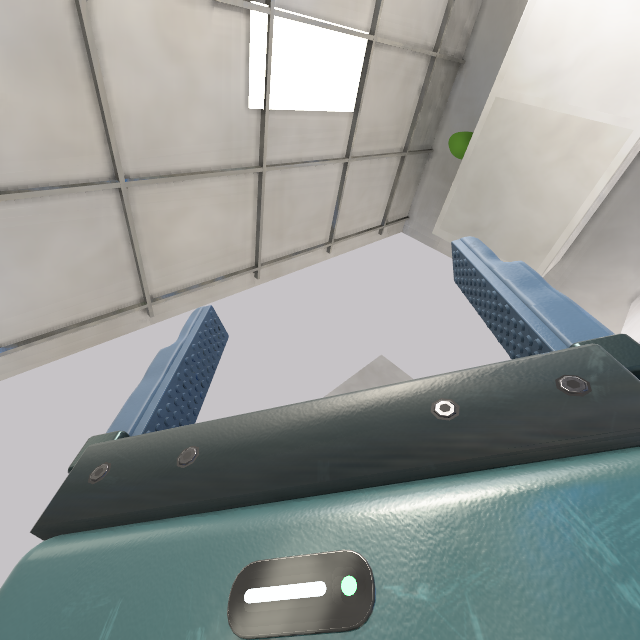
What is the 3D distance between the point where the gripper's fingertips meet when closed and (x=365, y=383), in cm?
610.7

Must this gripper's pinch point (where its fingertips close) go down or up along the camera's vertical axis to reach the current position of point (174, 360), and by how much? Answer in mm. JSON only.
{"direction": "down", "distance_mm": 28}

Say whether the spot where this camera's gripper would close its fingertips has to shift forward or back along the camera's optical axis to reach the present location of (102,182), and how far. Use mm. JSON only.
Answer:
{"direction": "forward", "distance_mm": 1386}

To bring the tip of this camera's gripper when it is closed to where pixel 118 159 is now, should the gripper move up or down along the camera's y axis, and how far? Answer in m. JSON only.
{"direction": "up", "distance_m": 0.731}

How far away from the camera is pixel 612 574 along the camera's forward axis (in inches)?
1.35

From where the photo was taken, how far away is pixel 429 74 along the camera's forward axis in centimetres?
273.9

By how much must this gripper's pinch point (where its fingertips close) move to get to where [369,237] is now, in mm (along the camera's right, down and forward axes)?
(543, -900, 3456)

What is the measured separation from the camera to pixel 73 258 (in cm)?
165.0

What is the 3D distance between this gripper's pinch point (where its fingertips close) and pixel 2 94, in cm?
175.2

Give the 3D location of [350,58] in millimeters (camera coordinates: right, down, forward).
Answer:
(198, -1695, 2114)

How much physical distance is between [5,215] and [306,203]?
70.98 inches

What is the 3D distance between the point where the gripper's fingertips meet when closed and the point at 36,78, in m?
1.757

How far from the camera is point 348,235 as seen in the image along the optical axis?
327.5 centimetres

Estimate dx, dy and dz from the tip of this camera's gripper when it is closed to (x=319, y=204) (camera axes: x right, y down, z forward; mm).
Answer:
(-9, -953, 2574)

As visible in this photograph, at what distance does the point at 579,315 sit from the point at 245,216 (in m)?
2.363

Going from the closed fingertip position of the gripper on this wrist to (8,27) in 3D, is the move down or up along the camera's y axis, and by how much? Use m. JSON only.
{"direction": "up", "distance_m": 0.986}

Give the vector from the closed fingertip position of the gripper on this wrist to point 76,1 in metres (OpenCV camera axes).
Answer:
(-0.883, -1.136, 1.025)

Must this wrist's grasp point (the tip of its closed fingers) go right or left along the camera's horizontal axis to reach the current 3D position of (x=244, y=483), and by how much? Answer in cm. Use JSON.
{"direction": "left", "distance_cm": 1.8}

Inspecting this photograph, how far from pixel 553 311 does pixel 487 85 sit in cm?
381.8

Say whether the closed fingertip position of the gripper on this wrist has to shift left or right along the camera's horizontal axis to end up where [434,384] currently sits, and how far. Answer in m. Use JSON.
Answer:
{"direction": "right", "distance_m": 0.017}
